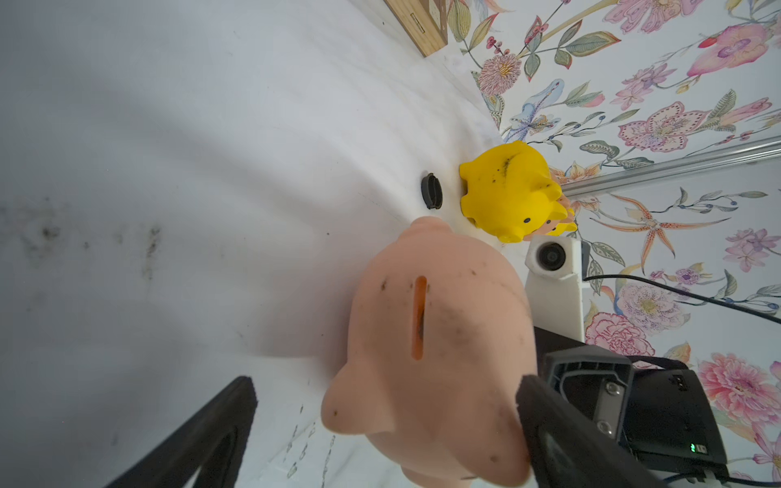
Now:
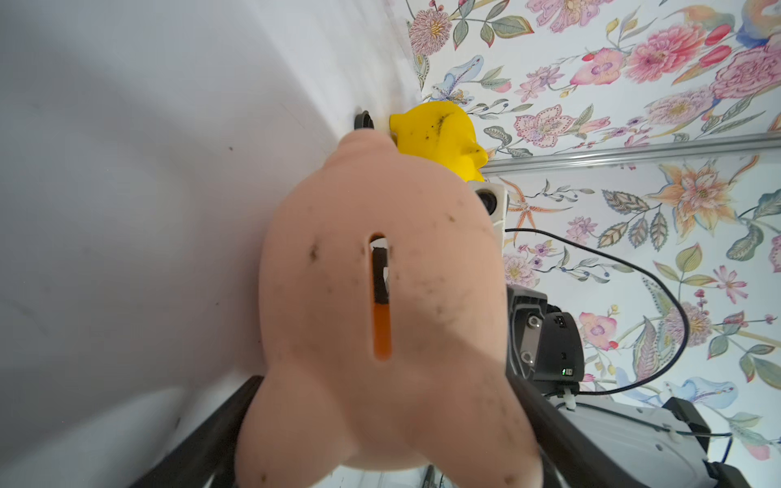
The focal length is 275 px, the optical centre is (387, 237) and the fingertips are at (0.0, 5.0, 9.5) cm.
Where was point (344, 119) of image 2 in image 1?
[411, 185]
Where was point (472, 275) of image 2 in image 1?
[485, 313]
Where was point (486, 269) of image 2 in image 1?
[499, 311]
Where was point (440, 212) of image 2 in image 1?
[466, 268]
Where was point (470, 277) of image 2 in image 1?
[484, 314]
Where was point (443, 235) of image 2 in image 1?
[465, 282]
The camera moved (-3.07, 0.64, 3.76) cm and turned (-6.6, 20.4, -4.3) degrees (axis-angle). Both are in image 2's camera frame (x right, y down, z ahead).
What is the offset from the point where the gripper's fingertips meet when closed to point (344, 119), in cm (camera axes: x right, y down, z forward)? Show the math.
In image 1: (411, 185)
Lens distortion: small, but non-square pixels can throw off triangulation
Depth by eye ≈ 20.2 cm
Right of the camera ≈ -3.1 cm
Down from the camera ≈ -8.2 cm
From the fingertips = (right, down, depth) − fingertips = (-3.1, -8.2, 20.2) − (0.0, 5.0, 9.5) = (-3.1, -13.2, 10.7) cm
Would closing now pinch that exact spot? no
